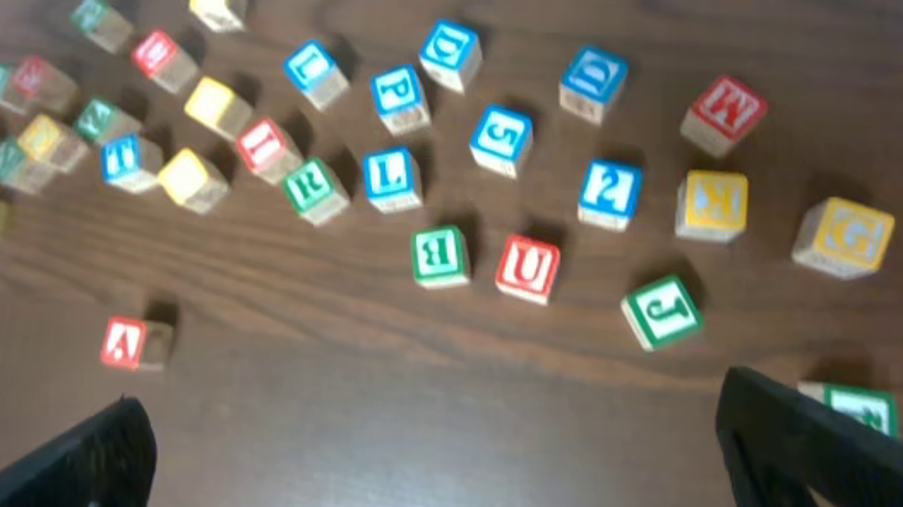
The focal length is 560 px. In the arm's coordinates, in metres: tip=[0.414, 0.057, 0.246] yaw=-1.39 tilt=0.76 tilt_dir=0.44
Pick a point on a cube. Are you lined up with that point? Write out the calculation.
Cube: at (843, 237)
Spot straight below the gripper: (517, 411)
Error right in the picture ≈ 0.172 m
Error up in the picture ≈ 0.088 m
Picture right, in the arm's axes = (cos(yaw), sin(yaw)) = (cos(-1.39), sin(-1.39)) = (0.180, -0.984)
Picture up, in the arm's axes = (-sin(yaw), cos(yaw)) = (0.984, 0.180)
Move = error right · picture right + error up · picture up = 0.172 · (0.180, -0.984) + 0.088 · (0.984, 0.180) = (0.118, -0.153) m
Target = tip + move = (0.414, 0.057) + (0.118, -0.153) = (0.532, -0.096) m
Length of the move = √(0.118² + (-0.153)²) = 0.193 m
Lined up (within 0.02 m)? 0.193 ≥ 0.02, so no
